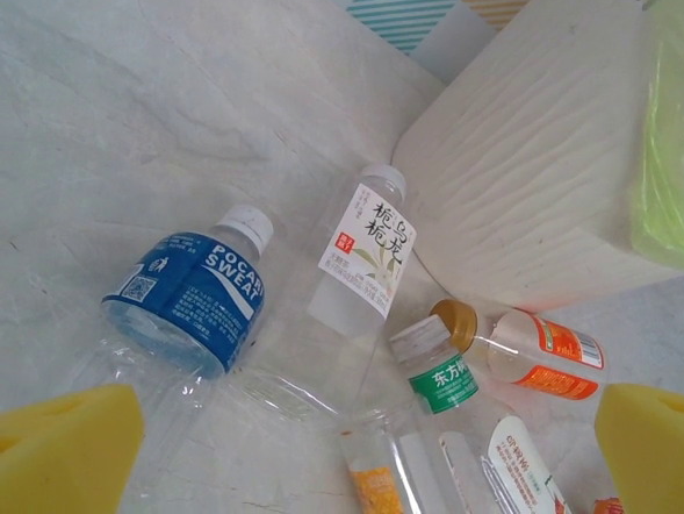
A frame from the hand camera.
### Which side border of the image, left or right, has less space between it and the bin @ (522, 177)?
Right.

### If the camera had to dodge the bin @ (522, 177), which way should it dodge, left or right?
Left.

